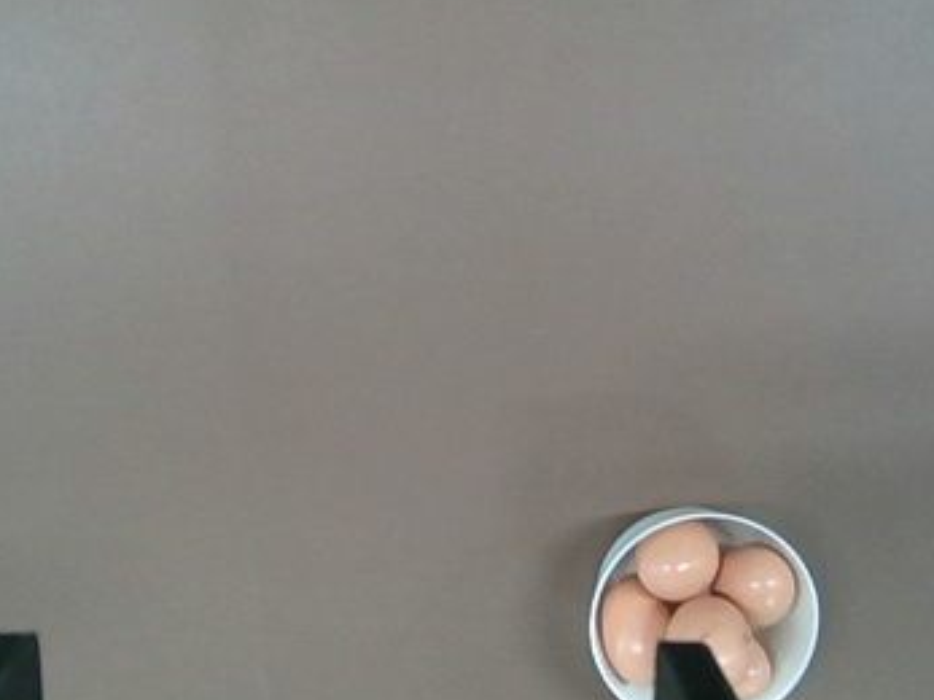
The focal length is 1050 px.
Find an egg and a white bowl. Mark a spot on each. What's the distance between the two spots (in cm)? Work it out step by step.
Egg: pixel (679, 555), depth ≈ 51.9 cm
White bowl: pixel (787, 642), depth ≈ 53.5 cm
Difference across the image ≈ 7.8 cm
Depth difference = 53.5 − 51.9 = 1.6 cm
Total distance = √(difference across the image² + depth difference²) = √(7.8² + 1.6²) = 8.0 cm
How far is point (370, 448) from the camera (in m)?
0.563
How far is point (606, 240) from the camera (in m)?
0.550
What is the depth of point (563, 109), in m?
0.542
